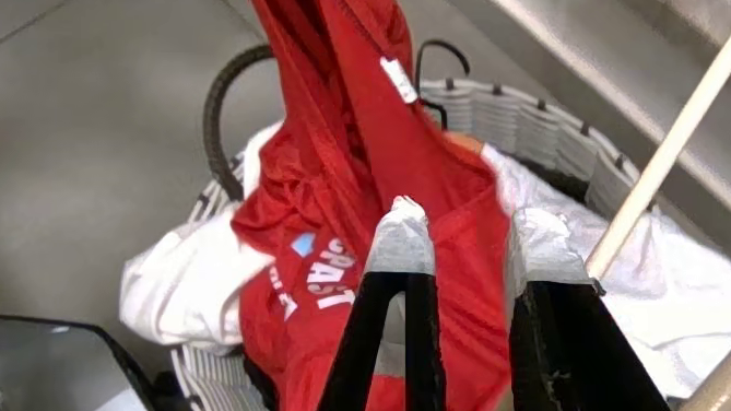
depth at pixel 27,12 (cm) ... 107.3
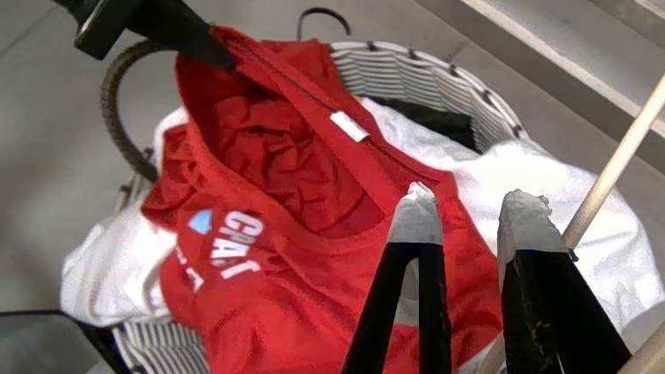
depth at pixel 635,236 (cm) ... 37.1
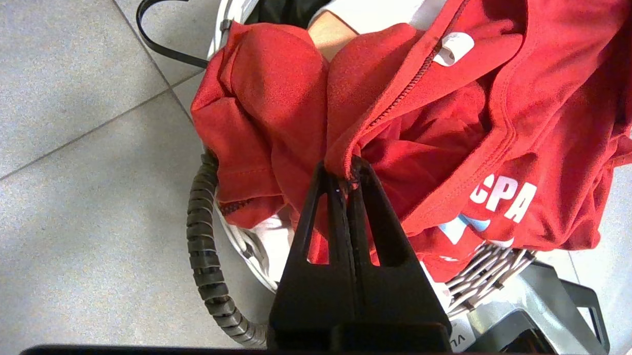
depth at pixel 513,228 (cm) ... 22.9
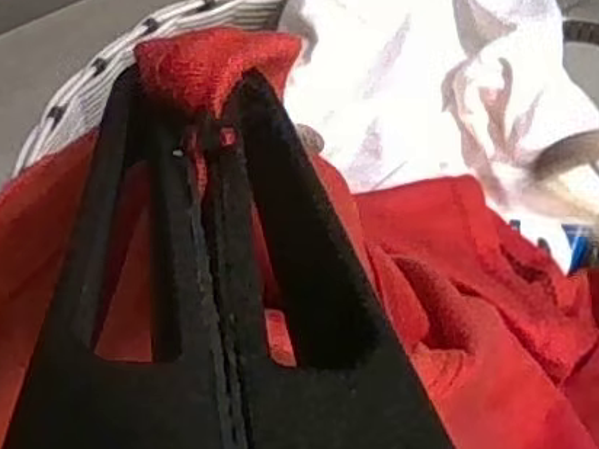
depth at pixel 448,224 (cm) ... 52.6
